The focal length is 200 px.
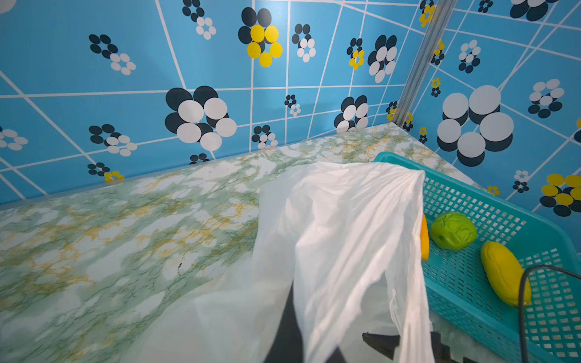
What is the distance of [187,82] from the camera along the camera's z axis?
45.9 centimetres

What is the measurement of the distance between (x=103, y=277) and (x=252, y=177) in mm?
315

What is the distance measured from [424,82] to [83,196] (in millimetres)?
1021

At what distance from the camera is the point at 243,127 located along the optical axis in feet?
1.91

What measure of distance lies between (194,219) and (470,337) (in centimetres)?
53.0

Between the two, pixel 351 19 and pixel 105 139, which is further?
pixel 351 19

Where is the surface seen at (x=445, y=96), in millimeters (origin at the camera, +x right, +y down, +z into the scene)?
(474, -225, 681)

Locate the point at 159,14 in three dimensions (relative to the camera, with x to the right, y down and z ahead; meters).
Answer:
(-0.267, -0.265, 0.376)

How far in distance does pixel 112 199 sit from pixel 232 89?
1.159ft

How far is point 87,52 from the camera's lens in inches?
14.32

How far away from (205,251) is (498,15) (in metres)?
0.88

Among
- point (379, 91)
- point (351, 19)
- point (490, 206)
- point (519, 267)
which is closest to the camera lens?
point (519, 267)

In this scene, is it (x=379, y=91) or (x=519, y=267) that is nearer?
(x=519, y=267)

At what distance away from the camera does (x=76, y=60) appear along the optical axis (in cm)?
36.3

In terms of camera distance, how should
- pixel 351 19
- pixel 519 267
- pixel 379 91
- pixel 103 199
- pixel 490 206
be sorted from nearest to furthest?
1. pixel 519 267
2. pixel 490 206
3. pixel 103 199
4. pixel 351 19
5. pixel 379 91

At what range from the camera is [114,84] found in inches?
15.94

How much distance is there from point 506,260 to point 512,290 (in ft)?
0.16

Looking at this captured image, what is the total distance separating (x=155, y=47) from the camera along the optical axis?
1.316ft

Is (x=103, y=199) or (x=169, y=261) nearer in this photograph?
(x=169, y=261)

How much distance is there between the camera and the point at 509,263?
0.36 metres

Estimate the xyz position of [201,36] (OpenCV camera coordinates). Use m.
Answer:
(-0.212, -0.256, 0.423)

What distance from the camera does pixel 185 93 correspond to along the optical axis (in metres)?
0.47

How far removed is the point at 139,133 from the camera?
0.47 m
